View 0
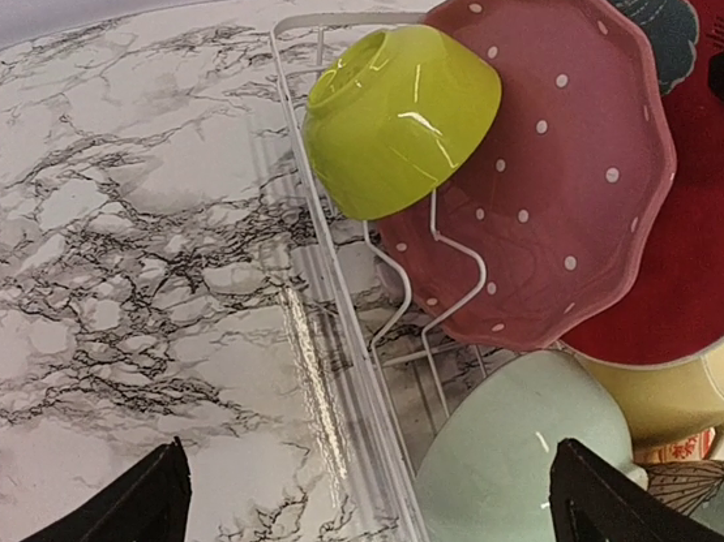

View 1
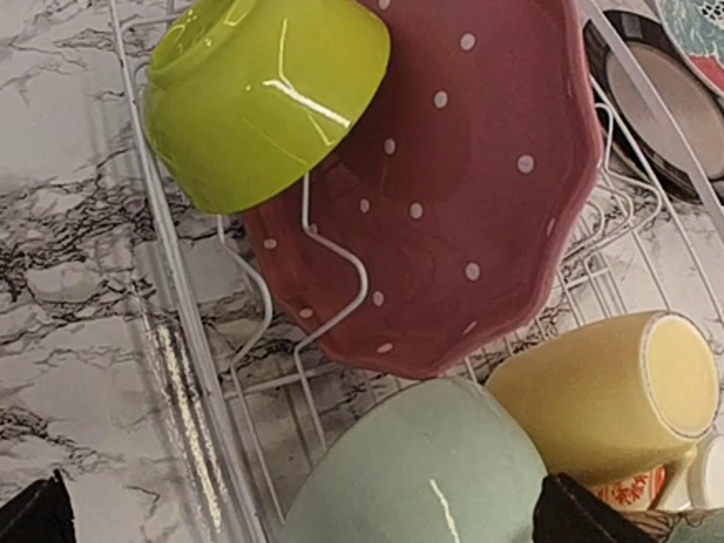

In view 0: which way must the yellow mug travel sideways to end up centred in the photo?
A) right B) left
B)
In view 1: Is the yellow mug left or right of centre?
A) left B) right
B)
